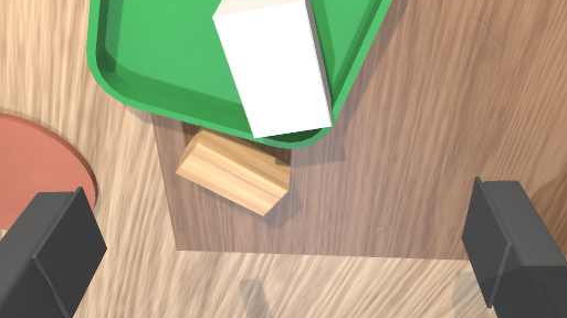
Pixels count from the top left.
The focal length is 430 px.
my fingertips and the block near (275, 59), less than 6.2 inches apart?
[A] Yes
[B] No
[A]
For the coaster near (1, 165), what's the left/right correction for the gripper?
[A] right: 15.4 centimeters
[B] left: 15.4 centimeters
[B]
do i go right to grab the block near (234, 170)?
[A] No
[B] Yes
[A]
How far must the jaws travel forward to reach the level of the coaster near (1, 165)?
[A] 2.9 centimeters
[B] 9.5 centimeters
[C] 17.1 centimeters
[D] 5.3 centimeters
[B]
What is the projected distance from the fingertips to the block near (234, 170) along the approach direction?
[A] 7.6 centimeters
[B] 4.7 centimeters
[A]
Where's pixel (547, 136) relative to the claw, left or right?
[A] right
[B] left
[A]
